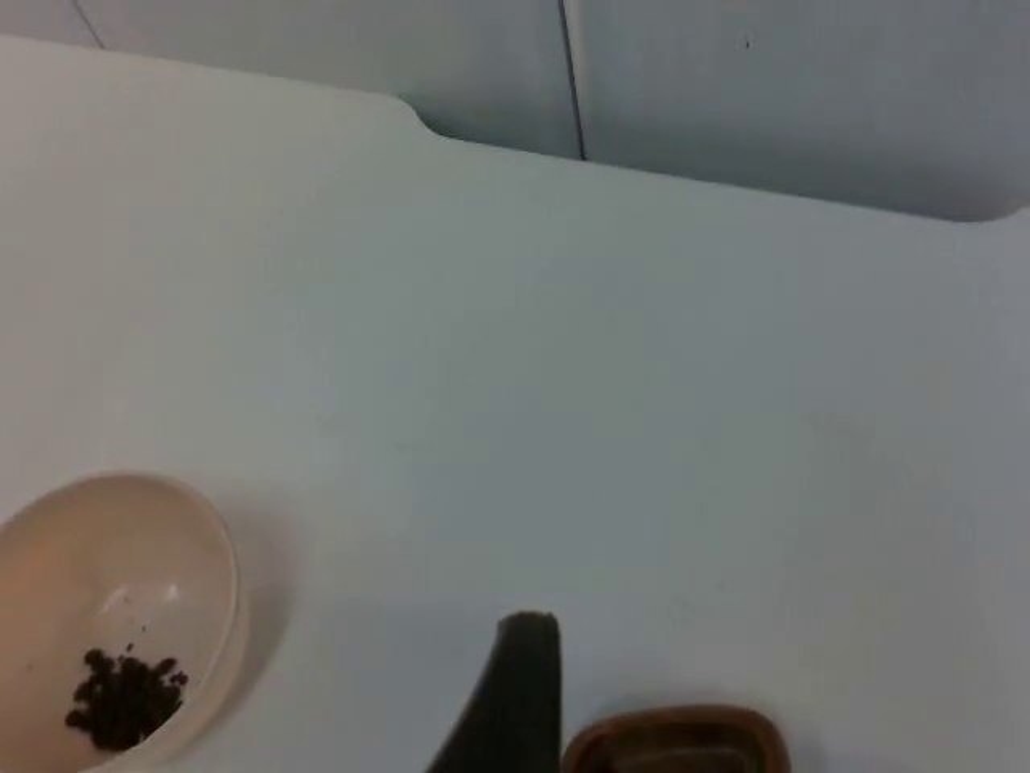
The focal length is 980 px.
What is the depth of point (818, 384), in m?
0.525
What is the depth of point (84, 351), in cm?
62.6
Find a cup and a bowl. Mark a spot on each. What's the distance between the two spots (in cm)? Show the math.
Cup: pixel (676, 743), depth ≈ 43.2 cm
Bowl: pixel (113, 619), depth ≈ 52.1 cm
Gap across the image ≈ 28.4 cm
Depth gap = 52.1 - 43.2 = 8.9 cm
Straight-line distance = √(gap across the image² + depth gap²) = √(28.4² + 8.9²) = 29.8 cm
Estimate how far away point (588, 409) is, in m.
0.541
